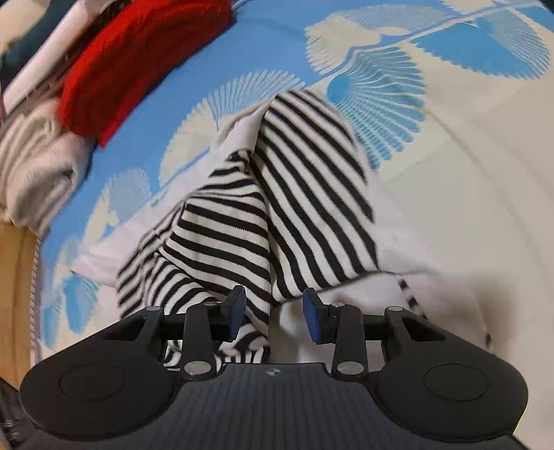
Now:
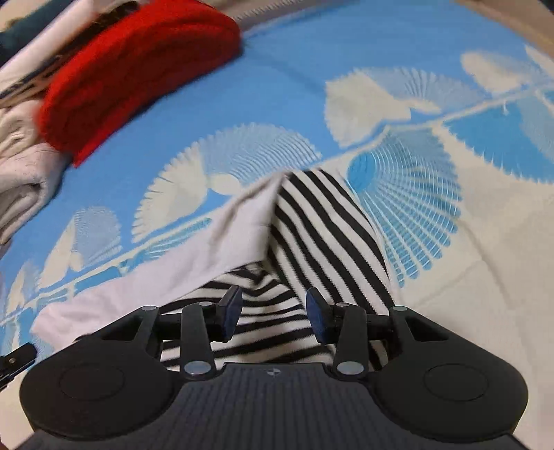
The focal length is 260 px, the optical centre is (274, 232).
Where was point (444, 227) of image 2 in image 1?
[413, 118]
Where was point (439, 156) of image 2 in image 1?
[406, 66]
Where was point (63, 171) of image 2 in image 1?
[91, 154]
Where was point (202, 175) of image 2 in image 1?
[213, 120]
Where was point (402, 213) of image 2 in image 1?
[374, 113]
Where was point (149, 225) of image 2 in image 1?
[172, 169]
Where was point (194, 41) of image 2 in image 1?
[187, 18]
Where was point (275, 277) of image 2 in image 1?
[268, 170]
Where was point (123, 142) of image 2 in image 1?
[142, 115]
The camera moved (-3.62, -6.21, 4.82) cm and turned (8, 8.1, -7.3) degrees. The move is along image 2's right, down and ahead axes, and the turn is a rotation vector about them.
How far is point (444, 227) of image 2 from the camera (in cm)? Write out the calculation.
In image 1: (413, 118)
Lens distortion: too large to triangulate
Estimated depth ≈ 20.0 cm
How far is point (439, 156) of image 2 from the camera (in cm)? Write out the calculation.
In image 1: (406, 66)
Lens distortion: too large to triangulate
Estimated depth ≈ 23.4 cm
